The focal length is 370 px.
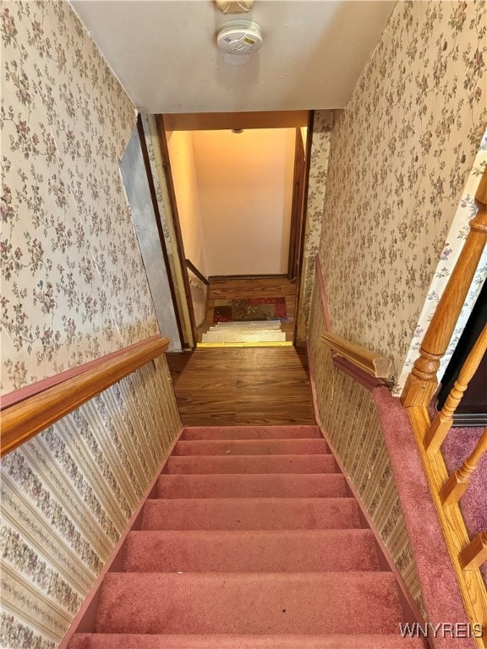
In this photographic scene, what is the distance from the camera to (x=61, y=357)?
1074mm

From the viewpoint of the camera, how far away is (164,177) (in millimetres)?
3023

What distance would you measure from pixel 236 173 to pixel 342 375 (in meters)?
4.40

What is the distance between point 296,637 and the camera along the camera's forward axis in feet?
3.53

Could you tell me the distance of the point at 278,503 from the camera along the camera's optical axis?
1.76m

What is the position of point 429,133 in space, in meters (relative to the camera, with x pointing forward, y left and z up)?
(1.11, -0.56, 0.58)

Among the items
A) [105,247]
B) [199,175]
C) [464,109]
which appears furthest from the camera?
[199,175]

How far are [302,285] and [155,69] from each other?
7.53ft

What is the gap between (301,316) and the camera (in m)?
3.91

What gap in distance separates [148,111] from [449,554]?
246cm

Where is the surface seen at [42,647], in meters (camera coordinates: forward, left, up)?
(0.97, 0.53, -0.85)

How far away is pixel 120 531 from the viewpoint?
58.5 inches

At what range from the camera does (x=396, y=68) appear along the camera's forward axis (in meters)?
1.36

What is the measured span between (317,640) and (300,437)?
5.93 ft

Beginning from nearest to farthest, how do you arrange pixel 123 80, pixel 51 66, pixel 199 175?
pixel 51 66 < pixel 123 80 < pixel 199 175

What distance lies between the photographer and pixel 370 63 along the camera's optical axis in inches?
65.3

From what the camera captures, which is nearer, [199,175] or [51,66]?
[51,66]

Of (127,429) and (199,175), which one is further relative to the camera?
(199,175)

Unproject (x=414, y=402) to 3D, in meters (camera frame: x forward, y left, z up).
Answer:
(1.34, -0.62, -0.29)

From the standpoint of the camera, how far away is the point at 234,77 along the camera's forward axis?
1.82 m

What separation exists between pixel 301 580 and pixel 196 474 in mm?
1018

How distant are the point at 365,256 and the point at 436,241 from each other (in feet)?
2.24
